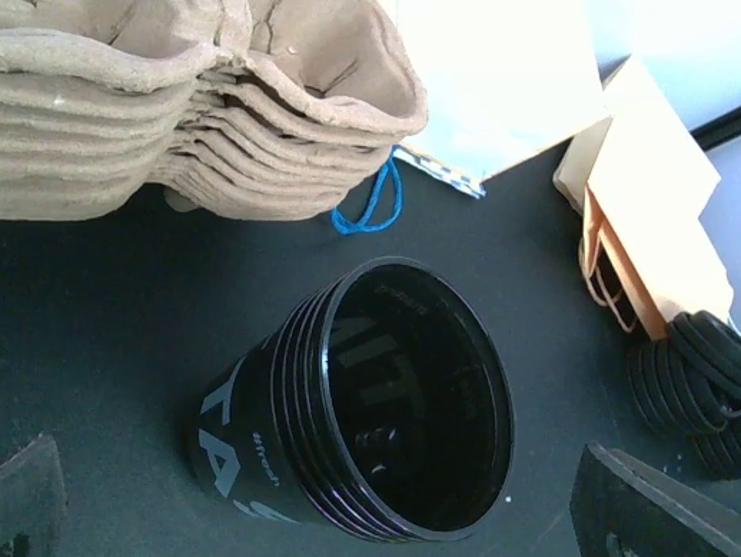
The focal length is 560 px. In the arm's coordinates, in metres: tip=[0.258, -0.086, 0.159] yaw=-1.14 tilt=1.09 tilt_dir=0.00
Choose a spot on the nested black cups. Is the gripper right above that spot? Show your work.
Nested black cups: pixel (358, 407)
Where the gripper would land: (61, 528)
Offset right in the picture ~ 0.099 m
Offset up in the picture ~ 0.052 m
Picture right, in the arm's axes = (cos(yaw), sin(yaw)) = (cos(-1.14), sin(-1.14)) = (0.418, -0.909)
Picture up, in the arm's axes = (-sin(yaw), cos(yaw)) = (0.909, 0.418)
Move = offset right * picture right + offset up * picture up = 0.099 * (0.418, -0.909) + 0.052 * (0.909, 0.418) = (0.089, -0.068) m
New position = tip + move = (0.258, -0.086) + (0.089, -0.068) = (0.347, -0.154) m
Distance to move = sqrt(0.089**2 + (-0.068)**2) = 0.112 m
Lined up (within 0.02 m)? 0.112 >= 0.02, so no
